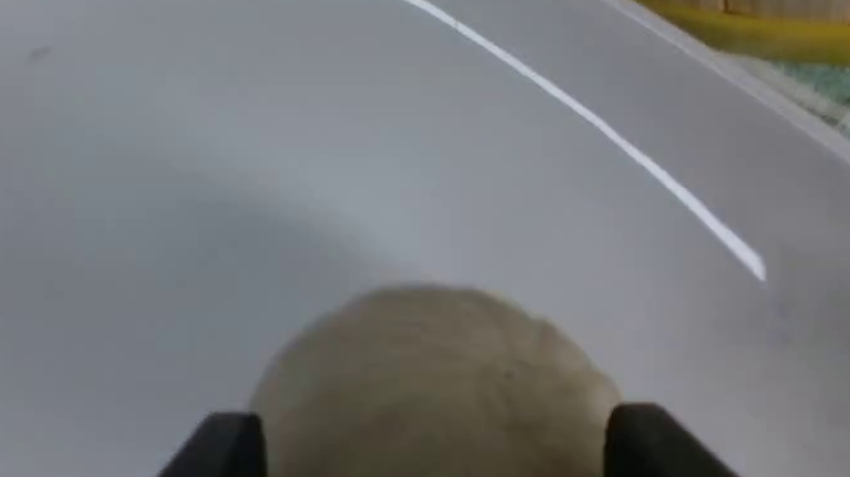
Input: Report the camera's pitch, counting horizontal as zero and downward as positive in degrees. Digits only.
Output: 68
